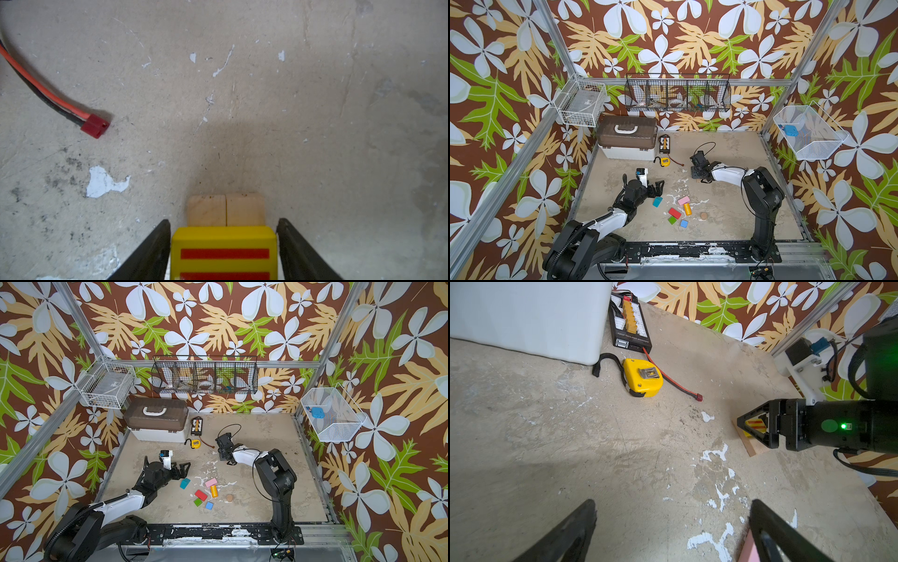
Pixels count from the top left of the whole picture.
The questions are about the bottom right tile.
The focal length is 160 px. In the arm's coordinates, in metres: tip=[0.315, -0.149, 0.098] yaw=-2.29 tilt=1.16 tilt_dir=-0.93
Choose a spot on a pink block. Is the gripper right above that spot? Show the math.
Pink block: at (749, 548)
Going straight down, the gripper lands at: (633, 525)
Offset right in the picture ≈ 0.142 m
Offset up in the picture ≈ -0.018 m
Picture right, in the arm's axes = (cos(yaw), sin(yaw)) = (cos(-2.29), sin(-2.29)) = (-0.659, -0.752)
Picture up, in the arm's axes = (-sin(yaw), cos(yaw)) = (0.752, -0.659)
Move = offset right × picture right + offset up × picture up = 0.142 × (-0.659, -0.752) + (-0.018) × (0.752, -0.659) = (-0.107, -0.095) m
New position = tip + move = (0.315, -0.149) + (-0.107, -0.095) = (0.208, -0.244) m
Distance to move = √((-0.107)² + (-0.095)²) = 0.143 m
Lined up (within 0.02 m)? 0.143 ≥ 0.02, so no
